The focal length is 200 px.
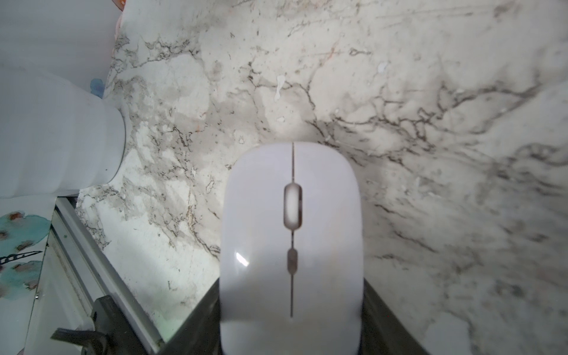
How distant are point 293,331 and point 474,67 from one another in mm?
122

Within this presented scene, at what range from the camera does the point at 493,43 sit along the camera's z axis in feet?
0.269

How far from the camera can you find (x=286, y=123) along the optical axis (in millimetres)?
126

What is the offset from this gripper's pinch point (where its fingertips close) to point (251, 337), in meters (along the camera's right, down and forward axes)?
(-0.012, 0.001, -0.028)

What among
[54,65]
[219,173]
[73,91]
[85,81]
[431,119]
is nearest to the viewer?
[431,119]

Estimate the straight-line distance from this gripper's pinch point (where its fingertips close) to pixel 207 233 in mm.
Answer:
83

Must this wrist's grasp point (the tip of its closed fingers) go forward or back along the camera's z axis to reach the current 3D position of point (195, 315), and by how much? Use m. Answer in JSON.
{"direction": "back", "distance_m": 0.024}

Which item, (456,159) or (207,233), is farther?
(207,233)

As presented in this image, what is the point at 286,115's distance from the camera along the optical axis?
0.126 meters

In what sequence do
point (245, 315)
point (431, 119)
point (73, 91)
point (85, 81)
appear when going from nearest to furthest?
1. point (245, 315)
2. point (431, 119)
3. point (73, 91)
4. point (85, 81)

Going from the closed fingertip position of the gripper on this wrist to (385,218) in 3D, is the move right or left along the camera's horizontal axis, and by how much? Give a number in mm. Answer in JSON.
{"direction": "right", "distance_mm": 48}

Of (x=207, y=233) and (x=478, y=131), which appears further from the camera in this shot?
(x=207, y=233)

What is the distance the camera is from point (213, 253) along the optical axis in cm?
14.7

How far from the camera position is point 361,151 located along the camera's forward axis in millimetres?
103

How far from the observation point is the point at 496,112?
0.080 metres

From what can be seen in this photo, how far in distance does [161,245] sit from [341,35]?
206 millimetres

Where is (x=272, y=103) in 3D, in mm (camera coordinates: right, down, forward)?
(-9, -46, 133)

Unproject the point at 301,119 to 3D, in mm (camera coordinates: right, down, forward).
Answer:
(10, -32, 121)

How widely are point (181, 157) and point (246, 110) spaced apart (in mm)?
76

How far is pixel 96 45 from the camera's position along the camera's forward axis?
0.961 ft

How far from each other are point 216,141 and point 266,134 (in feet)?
0.154

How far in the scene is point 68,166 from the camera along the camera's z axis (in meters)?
0.185

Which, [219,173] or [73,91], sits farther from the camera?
[73,91]

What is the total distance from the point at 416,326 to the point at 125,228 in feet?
0.849

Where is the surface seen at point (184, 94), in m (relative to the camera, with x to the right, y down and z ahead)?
(-0.091, -0.069, 0.180)

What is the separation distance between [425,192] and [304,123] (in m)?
0.070

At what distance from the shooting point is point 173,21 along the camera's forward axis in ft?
0.651
